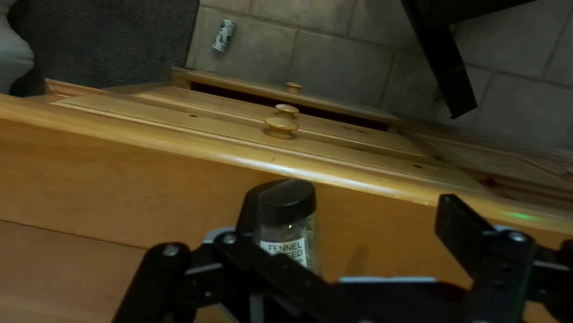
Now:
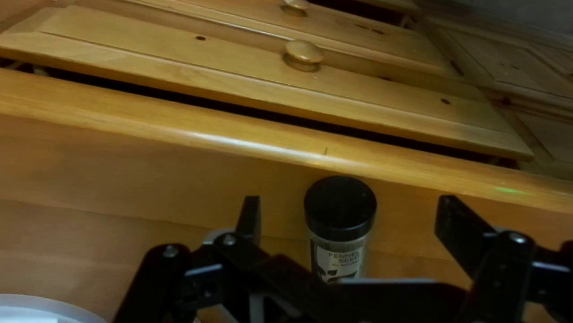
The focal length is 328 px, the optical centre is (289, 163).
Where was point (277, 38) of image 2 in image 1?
[264, 124]
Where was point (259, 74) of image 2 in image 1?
[238, 136]
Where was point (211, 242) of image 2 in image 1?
on the gripper
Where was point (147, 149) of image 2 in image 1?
[110, 149]
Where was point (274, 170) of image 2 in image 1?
[223, 172]
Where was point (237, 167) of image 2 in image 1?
[188, 168]
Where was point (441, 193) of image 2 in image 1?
[390, 200]
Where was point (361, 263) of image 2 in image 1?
[306, 256]
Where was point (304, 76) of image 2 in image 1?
[280, 141]
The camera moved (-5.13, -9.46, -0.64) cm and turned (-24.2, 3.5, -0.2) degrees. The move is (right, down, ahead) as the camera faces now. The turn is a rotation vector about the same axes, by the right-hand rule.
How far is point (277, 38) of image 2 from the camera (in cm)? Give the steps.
Same point in image 1: (264, 124)
Lens distortion: small
Without the rotation = (264, 124) rotated by (24.2, -3.5, 0.2) degrees = (238, -35)
Shift in y = -35 - 38 = -73 px
Pixels from centre = -35 - 163 = -198 px
Depth = (focal length * move down - pixels from centre * move ahead) / shift = (328 * (-9.46) - (-198) * (-0.64)) / (-73) = (-3102.88 - 126.72) / (-73) = -3229.6 / (-73) = 44.2 cm
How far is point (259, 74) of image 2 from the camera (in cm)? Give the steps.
Same point in image 1: (238, 136)
Lens distortion: small
Without the rotation = (238, 136) rotated by (24.2, -3.5, 0.2) degrees = (209, -20)
Shift in y = -20 - 74 = -94 px
Pixels from centre = -20 - 163 = -183 px
Depth = (focal length * move down - pixels from centre * move ahead) / shift = (328 * (-9.46) - (-183) * (-0.64)) / (-94) = (-3102.88 - 117.12) / (-94) = -3220 / (-94) = 34.3 cm
